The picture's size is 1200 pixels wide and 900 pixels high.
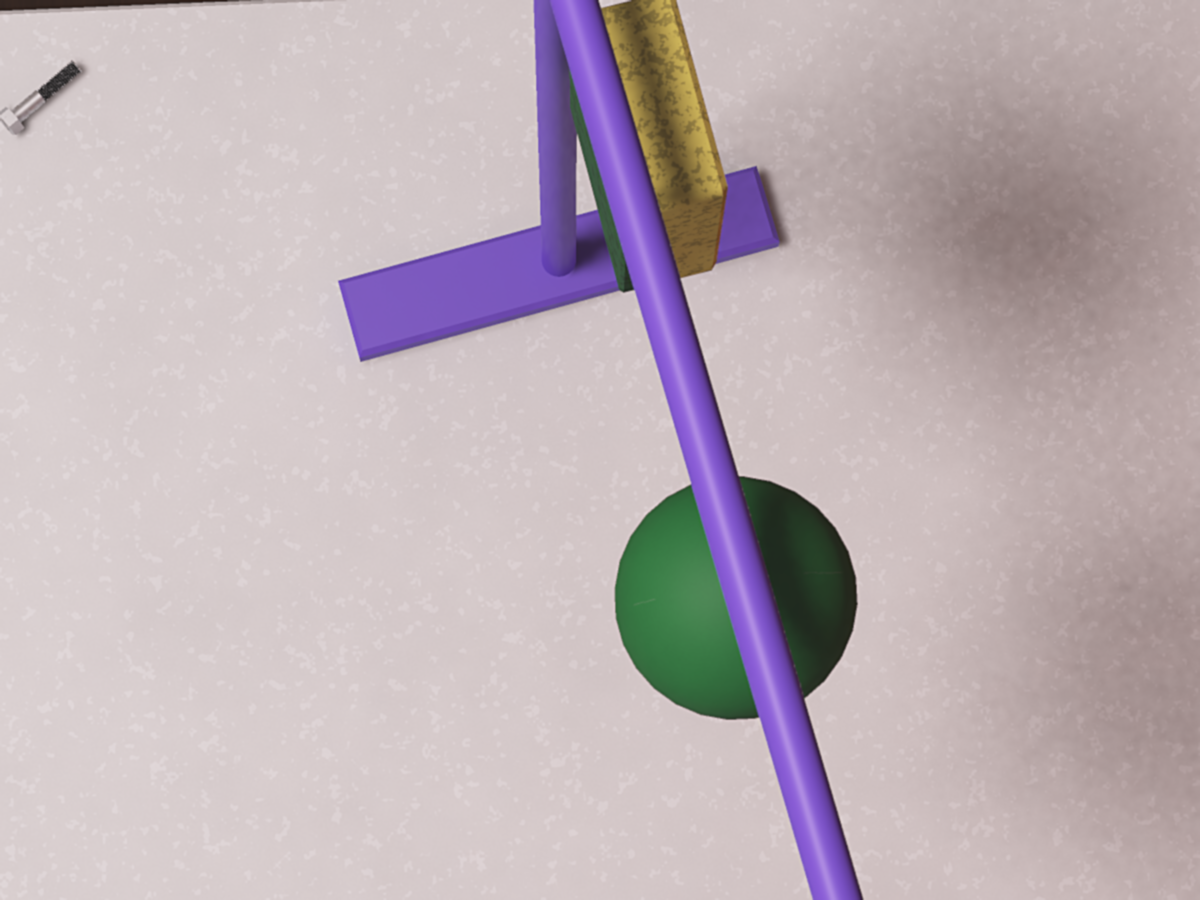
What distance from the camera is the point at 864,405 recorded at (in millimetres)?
1409

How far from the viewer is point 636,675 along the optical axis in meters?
1.391

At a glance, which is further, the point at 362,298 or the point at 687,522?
the point at 362,298

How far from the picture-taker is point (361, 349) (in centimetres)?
140.0

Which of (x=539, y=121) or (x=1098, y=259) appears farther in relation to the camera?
(x=1098, y=259)

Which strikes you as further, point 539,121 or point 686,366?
point 539,121

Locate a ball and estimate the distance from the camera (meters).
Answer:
[693, 608], 1.020 meters

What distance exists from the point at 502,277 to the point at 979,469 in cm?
18.8

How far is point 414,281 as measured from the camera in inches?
55.28

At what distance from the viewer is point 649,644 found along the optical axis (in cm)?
103.1

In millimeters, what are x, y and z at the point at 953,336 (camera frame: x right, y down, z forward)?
(130, -42, 1414)

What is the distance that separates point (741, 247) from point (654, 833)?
216 millimetres

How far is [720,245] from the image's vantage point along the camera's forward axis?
1.407 m

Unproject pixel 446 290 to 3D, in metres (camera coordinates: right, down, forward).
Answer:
(-0.056, -0.058, 1.404)

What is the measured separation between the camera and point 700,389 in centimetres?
99.9

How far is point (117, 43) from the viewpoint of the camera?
1432 millimetres

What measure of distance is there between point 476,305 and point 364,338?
0.140 feet
